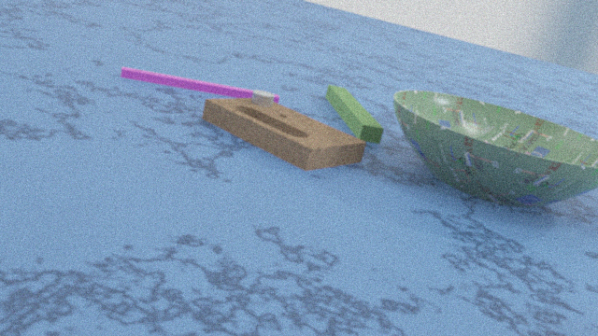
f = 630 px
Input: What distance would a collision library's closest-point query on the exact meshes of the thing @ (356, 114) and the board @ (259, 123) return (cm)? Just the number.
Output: 4
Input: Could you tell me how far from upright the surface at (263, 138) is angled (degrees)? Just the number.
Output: 0
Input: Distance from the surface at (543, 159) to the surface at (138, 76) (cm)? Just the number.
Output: 29
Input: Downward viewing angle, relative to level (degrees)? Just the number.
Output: 18
